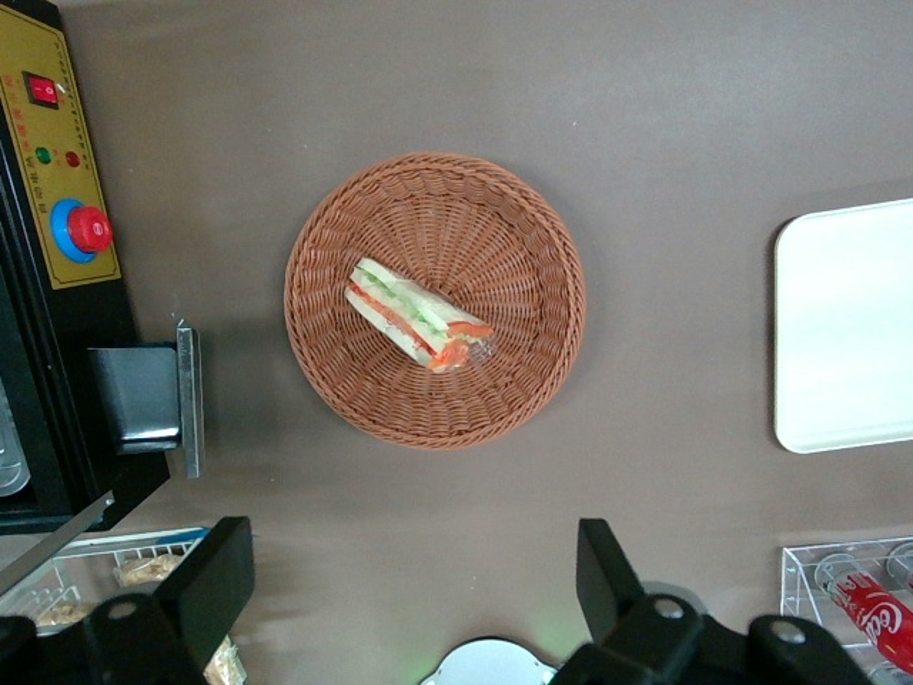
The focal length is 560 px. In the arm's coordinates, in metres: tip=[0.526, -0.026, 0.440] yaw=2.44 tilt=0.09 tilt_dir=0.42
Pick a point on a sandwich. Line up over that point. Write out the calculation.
Sandwich: at (418, 317)
Going straight down, the gripper lands at: (459, 311)
Gap right in the picture ~ -0.036 m
Gap up in the picture ~ -0.001 m
Picture right, in the arm's axes = (cos(yaw), sin(yaw)) = (cos(2.44), sin(2.44)) = (-0.764, 0.645)
Picture up, in the arm's axes = (-sin(yaw), cos(yaw)) = (-0.645, -0.764)
Move = gap right * picture right + gap up * picture up = -0.036 * (-0.764, 0.645) + (-0.001) * (-0.645, -0.764) = (0.028, -0.022) m
Target = tip + move = (0.526, -0.026) + (0.028, -0.022) = (0.554, -0.048) m
Distance to move = sqrt(0.028**2 + (-0.022)**2) = 0.036 m
Lined up to begin with (within 0.02 m)? 0.036 >= 0.02, so no
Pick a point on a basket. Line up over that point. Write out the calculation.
Basket: at (527, 241)
Going straight down, the gripper lands at: (459, 311)
Gap right in the picture ~ 0.066 m
Gap up in the picture ~ 0.058 m
Picture right, in the arm's axes = (cos(yaw), sin(yaw)) = (cos(2.44), sin(2.44)) = (-0.764, 0.645)
Picture up, in the arm's axes = (-sin(yaw), cos(yaw)) = (-0.645, -0.764)
Move = gap right * picture right + gap up * picture up = 0.066 * (-0.764, 0.645) + 0.058 * (-0.645, -0.764) = (-0.088, -0.002) m
Target = tip + move = (0.526, -0.026) + (-0.088, -0.002) = (0.438, -0.028) m
Distance to move = sqrt((-0.088)**2 + (-0.002)**2) = 0.088 m
Lined up to begin with (within 0.02 m)? 0.088 >= 0.02, so no
